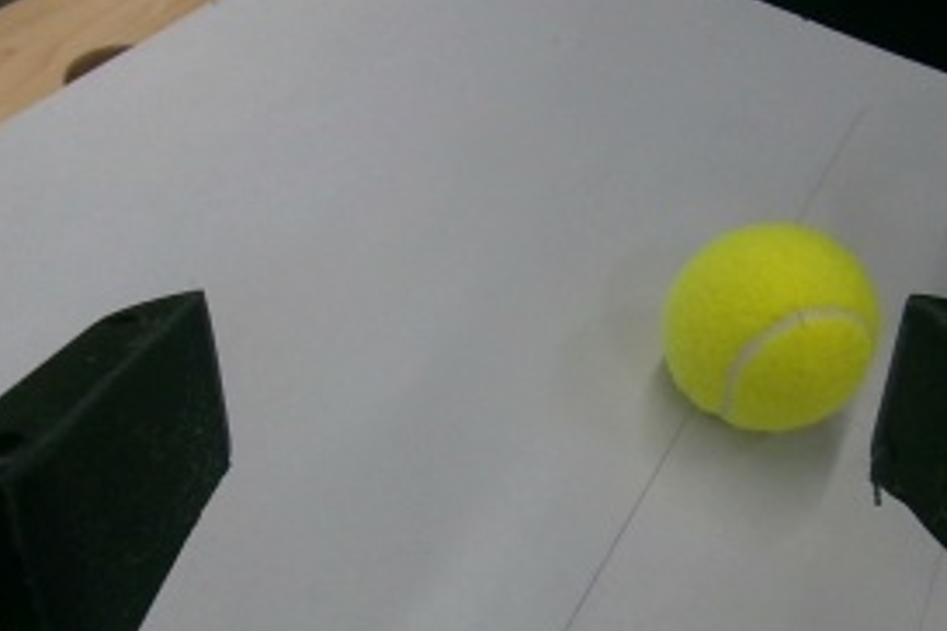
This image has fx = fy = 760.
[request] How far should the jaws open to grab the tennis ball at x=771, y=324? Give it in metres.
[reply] Around 0.063 m across.
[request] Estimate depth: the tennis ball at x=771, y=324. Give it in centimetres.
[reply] Depth: 21.6 cm.
